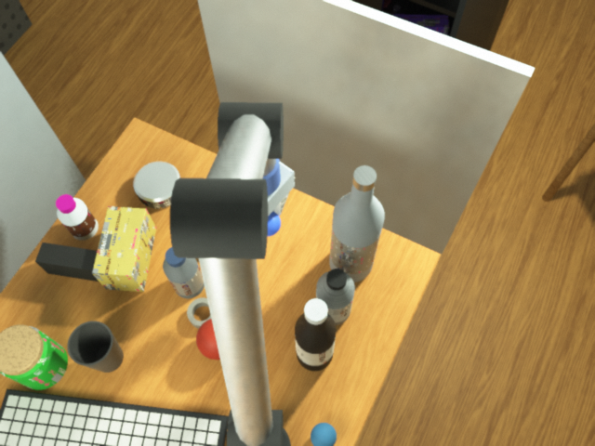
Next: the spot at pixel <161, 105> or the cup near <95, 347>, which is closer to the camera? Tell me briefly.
The cup near <95, 347>, I think.
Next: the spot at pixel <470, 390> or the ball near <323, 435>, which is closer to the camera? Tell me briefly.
The ball near <323, 435>, I think.
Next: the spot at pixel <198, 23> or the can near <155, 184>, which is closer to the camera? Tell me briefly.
The can near <155, 184>, I think.
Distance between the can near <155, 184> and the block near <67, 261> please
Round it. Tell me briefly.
That's roughly 20 cm.
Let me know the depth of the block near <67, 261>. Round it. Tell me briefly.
Around 102 cm.
